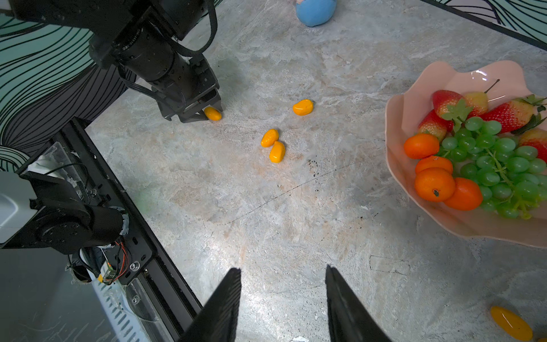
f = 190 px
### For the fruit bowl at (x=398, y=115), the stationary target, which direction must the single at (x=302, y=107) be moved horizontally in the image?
right

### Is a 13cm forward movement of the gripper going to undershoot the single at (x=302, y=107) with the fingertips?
yep

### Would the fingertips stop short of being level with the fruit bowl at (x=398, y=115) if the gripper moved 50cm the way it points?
nope

